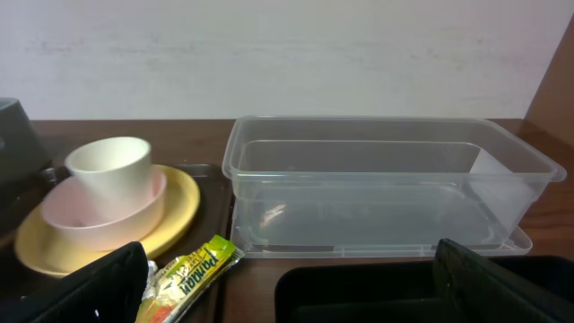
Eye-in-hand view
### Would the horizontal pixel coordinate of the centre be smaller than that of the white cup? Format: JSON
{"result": "no"}

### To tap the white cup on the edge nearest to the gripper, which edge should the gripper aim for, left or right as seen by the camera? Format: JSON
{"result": "right"}

